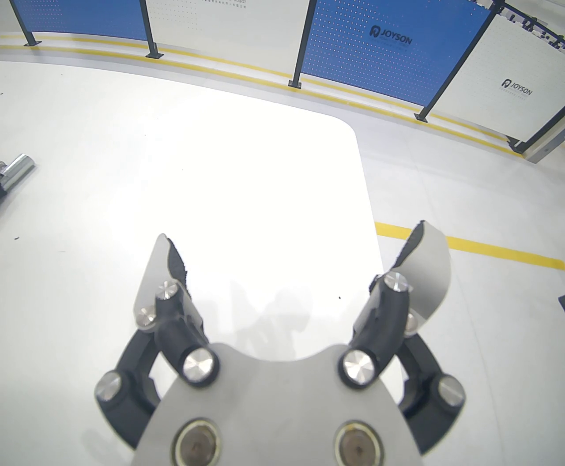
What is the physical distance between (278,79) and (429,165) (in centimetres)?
173.7

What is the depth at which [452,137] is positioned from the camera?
220.9 centimetres

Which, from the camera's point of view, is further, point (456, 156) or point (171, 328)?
point (456, 156)

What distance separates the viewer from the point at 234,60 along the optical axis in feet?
7.076

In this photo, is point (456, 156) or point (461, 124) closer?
point (456, 156)

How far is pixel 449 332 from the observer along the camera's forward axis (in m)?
1.020

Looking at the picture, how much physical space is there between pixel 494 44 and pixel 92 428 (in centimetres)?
297.3

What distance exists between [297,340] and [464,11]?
2667 millimetres

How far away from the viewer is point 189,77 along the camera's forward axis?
77.17 inches

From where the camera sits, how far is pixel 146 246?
217mm

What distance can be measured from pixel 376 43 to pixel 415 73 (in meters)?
0.482

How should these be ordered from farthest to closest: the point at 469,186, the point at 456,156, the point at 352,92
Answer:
the point at 352,92 → the point at 456,156 → the point at 469,186

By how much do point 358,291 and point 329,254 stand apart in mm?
50

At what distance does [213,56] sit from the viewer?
2.159 meters

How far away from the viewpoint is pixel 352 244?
265mm

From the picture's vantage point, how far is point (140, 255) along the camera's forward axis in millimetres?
211

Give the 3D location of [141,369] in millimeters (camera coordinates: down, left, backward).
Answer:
(52, 50, -72)

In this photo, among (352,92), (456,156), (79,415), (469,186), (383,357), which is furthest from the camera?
(352,92)

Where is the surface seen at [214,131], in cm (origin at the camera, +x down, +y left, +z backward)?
(-15.0, 10.8, -33.6)

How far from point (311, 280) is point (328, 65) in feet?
8.213

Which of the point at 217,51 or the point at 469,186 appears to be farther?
the point at 217,51

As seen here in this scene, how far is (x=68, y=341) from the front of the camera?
6.30 inches

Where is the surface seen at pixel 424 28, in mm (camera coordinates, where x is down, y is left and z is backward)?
(-1675, -1214, -1650)
